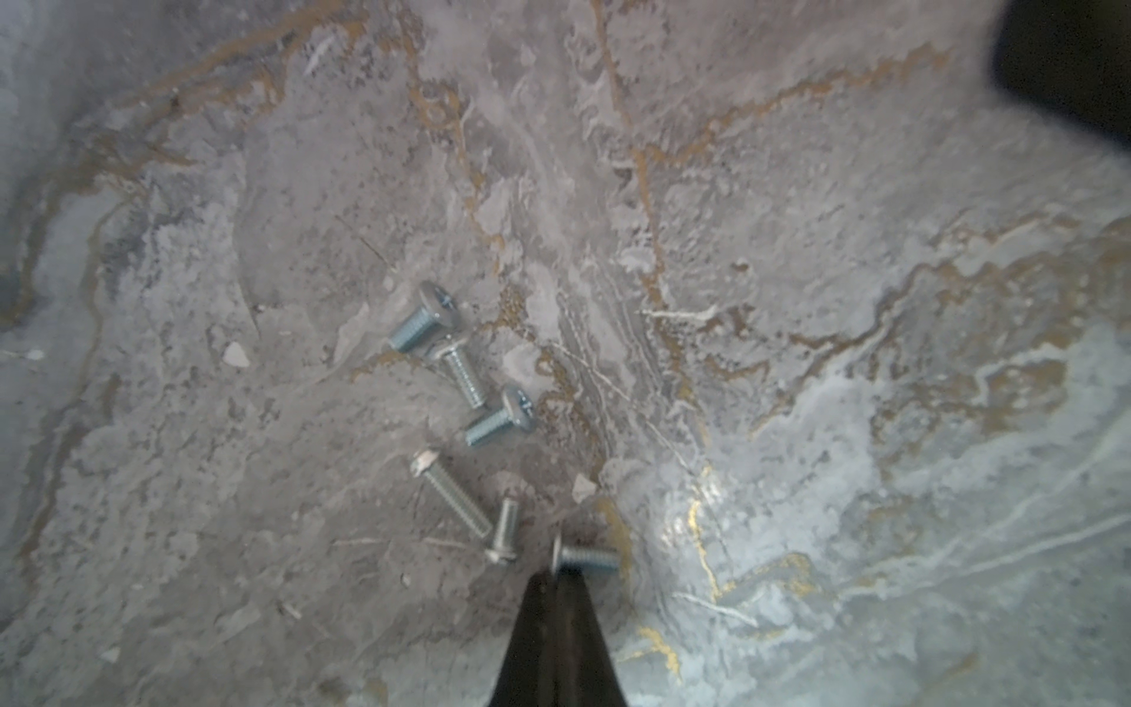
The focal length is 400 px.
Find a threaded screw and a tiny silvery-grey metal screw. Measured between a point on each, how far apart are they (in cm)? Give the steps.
Threaded screw: at (571, 558), depth ≈ 9.1 cm
Tiny silvery-grey metal screw: at (426, 465), depth ≈ 8.3 cm
Difference across the image ≈ 3.8 cm
Depth difference = 9.1 - 8.3 = 0.8 cm
Distance = sqrt(difference across the image^2 + depth difference^2) = sqrt(3.8^2 + 0.8^2) = 3.9 cm
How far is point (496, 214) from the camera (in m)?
0.086
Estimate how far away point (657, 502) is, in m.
0.092
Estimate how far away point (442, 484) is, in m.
0.087
